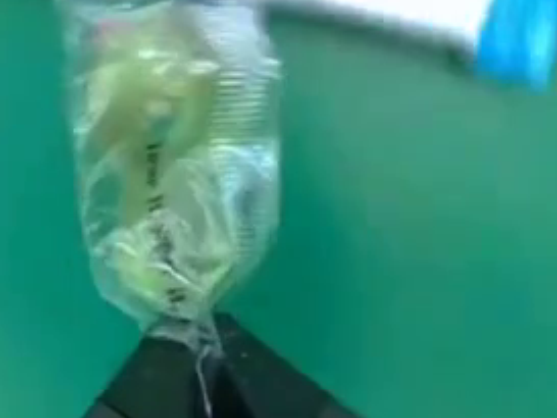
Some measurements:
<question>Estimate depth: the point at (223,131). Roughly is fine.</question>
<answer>Roughly 104 mm</answer>
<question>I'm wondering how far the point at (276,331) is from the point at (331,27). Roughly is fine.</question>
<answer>Roughly 55 mm</answer>
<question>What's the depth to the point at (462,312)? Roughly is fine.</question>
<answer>Roughly 128 mm</answer>
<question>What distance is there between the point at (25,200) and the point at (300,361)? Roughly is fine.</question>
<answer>Roughly 60 mm</answer>
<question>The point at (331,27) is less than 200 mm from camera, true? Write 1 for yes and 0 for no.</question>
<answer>1</answer>
